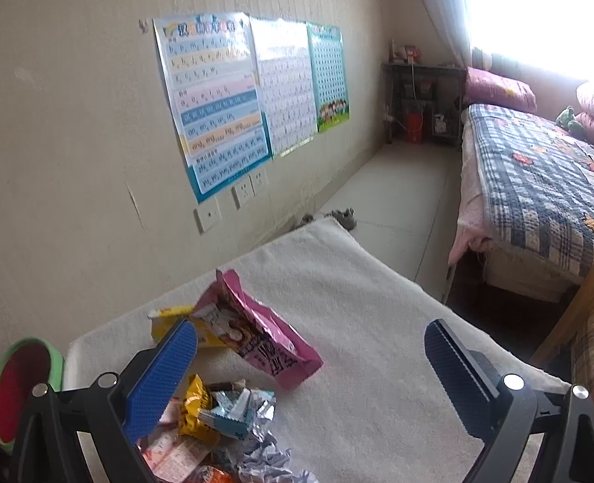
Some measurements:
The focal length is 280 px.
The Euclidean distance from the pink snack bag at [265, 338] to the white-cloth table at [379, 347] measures 0.14 m.
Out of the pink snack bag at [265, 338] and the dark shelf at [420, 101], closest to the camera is the pink snack bag.
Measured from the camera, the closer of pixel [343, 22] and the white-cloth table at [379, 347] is the white-cloth table at [379, 347].
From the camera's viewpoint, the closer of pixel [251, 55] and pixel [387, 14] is pixel [251, 55].
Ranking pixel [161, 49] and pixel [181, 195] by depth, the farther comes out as pixel [181, 195].
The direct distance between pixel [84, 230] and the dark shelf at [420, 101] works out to 2.59 m.
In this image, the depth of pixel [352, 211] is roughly 1.28 m.
